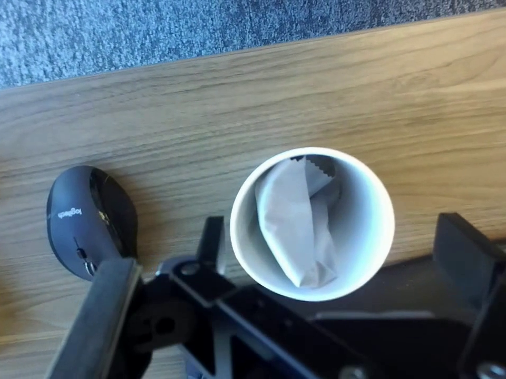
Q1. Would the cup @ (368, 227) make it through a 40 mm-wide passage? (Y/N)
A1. N

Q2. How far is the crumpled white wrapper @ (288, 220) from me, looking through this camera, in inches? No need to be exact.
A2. 9 in

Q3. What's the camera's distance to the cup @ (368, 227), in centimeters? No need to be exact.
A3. 23 cm

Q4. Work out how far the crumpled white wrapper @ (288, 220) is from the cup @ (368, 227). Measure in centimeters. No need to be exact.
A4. 5 cm

